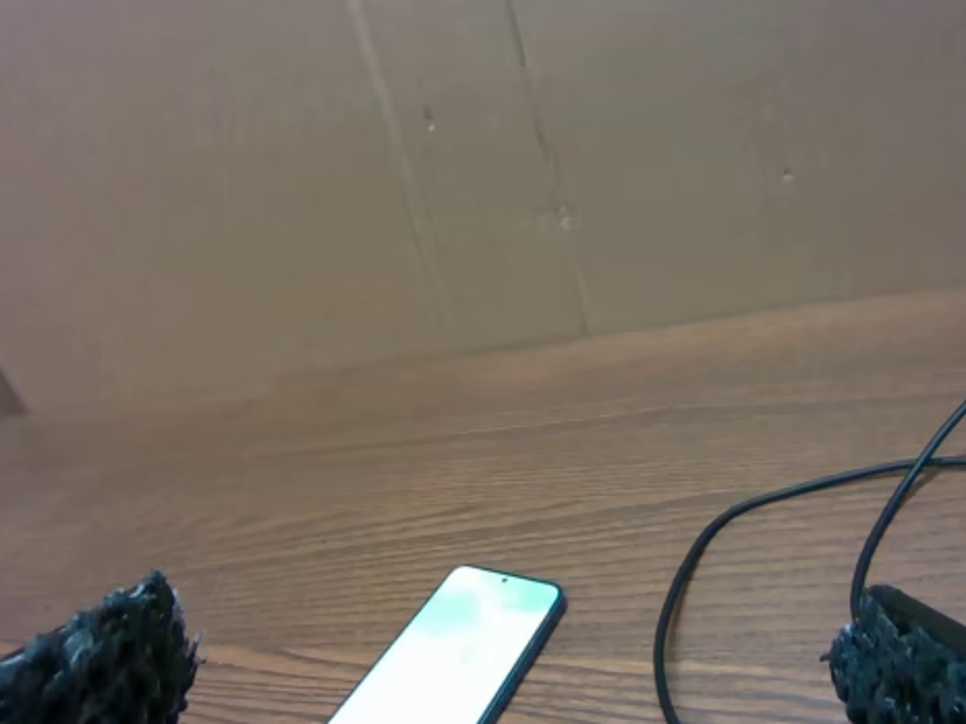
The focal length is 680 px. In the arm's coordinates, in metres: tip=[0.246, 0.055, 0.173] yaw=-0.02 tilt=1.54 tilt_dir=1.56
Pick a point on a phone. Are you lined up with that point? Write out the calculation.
Phone: at (432, 695)
Spot straight below the gripper: below the picture
Error right in the picture ~ -0.095 m
Error up in the picture ~ 0.142 m
Picture right, in the arm's axes = (cos(yaw), sin(yaw)) = (cos(-0.02), sin(-0.02)) = (1.000, -0.020)
Picture up, in the arm's axes = (-sin(yaw), cos(yaw)) = (0.020, 1.000)
Move = error right * picture right + error up * picture up = -0.095 * (1.000, -0.020) + 0.142 * (0.020, 1.000) = (-0.092, 0.144) m
New position = tip + move = (0.246, 0.055) + (-0.092, 0.144) = (0.154, 0.199) m
Length of the move = sqrt((-0.092)**2 + 0.144**2) = 0.171 m
Lined up (within 0.02 m)? 0.171 >= 0.02, so no
